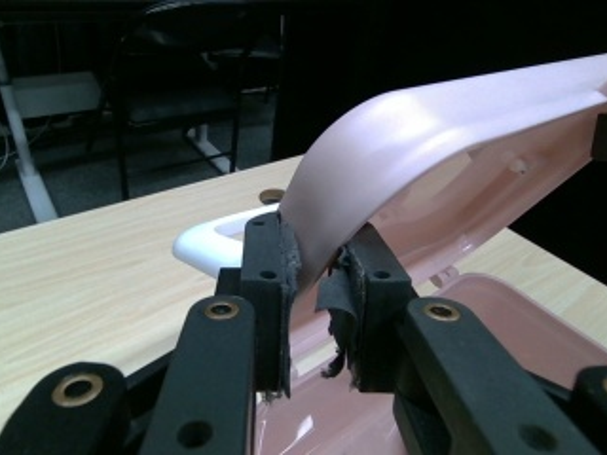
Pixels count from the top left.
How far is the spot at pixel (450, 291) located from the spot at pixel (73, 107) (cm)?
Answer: 162.5
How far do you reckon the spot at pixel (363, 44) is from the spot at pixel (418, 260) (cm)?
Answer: 125.5
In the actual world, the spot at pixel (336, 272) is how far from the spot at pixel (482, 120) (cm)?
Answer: 4.7
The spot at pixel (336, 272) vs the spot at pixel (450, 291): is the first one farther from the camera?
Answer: No.
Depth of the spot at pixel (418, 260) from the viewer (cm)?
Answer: 27.0
